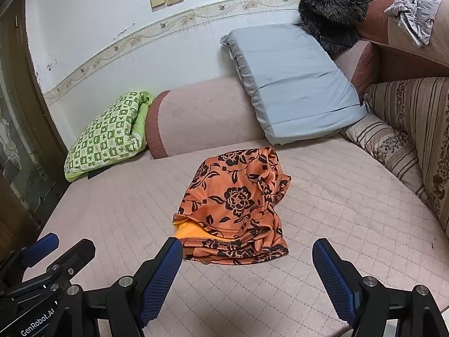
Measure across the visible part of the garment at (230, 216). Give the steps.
True span ≈ 24.7 cm
Edges: (229, 264), (233, 151)
Span in pixels = √((233 - 229)² + (264 - 151)²) = 113 px
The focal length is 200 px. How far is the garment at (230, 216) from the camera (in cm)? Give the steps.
Depth = focal length · true span / span in pixels = 200 · 24.7 / 113 = 43.7 cm
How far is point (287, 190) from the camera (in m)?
0.503
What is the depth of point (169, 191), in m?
0.613
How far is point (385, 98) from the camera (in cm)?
51.1
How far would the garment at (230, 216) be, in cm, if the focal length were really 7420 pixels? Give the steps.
Depth = focal length · true span / span in pixels = 7420 · 24.7 / 113 = 1621.9 cm
